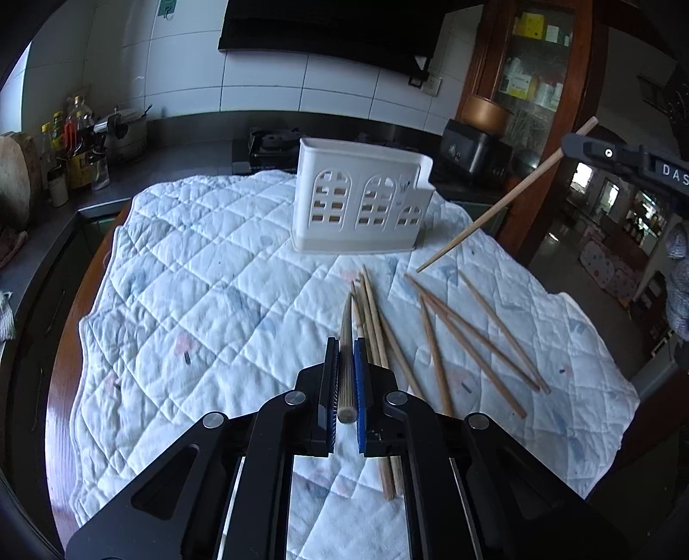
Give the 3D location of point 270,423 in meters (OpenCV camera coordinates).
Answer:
(-0.022, 0.042, 0.067)

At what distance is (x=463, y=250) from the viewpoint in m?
0.460

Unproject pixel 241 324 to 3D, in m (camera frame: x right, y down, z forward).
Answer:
(-0.107, 0.046, 0.251)

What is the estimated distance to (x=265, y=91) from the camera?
0.828 metres

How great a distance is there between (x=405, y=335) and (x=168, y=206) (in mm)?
454

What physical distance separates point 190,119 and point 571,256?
439.1cm

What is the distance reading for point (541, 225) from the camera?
3.332 ft

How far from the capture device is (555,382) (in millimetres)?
253

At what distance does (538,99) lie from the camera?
2.556ft

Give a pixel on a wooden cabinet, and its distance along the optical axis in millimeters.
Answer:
(516, 86), 848 millimeters

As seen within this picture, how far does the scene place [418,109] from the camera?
110.8 centimetres

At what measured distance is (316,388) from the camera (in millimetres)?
89

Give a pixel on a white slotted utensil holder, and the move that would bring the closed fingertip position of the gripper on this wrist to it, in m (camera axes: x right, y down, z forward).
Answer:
(361, 202), offset (0.018, -0.132, 0.197)

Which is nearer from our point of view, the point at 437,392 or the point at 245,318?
the point at 437,392

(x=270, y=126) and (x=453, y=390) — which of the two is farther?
(x=270, y=126)

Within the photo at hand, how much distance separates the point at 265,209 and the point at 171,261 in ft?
0.622

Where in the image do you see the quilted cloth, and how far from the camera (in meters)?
(193, 301), 0.257 meters

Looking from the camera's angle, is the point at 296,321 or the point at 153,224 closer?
the point at 296,321

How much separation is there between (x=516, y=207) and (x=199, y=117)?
1402mm

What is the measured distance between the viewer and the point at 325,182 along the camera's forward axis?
299mm
